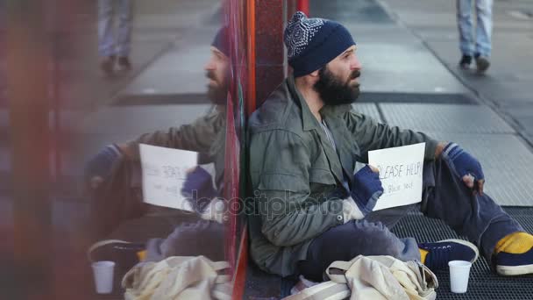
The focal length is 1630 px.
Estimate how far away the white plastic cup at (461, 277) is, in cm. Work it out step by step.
Edges: (459, 260), (459, 293)
True size: about 13.0 cm
Apparent size = 293 - 260 = 33 px
Distance from the camera = focal length * true size / apparent size = 1630 * 13.0 / 33 = 642.1 cm
